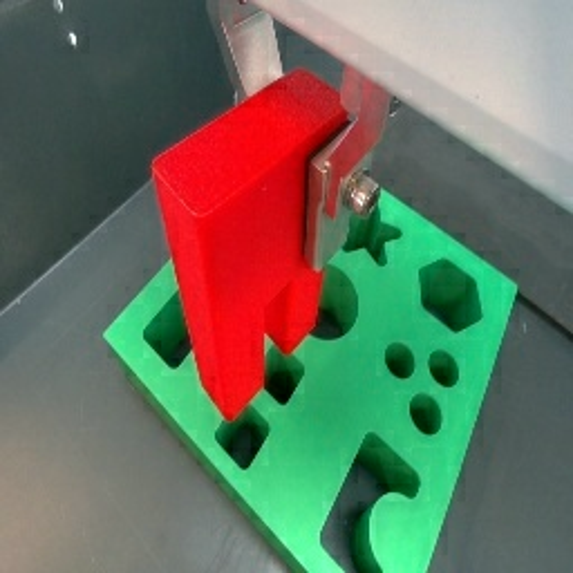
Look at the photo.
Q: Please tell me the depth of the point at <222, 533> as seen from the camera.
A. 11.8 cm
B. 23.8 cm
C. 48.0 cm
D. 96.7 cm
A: B.
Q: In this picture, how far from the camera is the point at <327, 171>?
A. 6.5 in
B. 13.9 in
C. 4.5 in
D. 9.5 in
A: C.
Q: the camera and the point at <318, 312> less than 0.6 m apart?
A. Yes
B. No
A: A.
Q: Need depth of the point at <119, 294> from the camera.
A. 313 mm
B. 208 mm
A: A.
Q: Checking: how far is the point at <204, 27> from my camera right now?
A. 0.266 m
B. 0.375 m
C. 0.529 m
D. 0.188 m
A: B.
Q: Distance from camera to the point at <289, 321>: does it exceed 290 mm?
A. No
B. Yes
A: A.
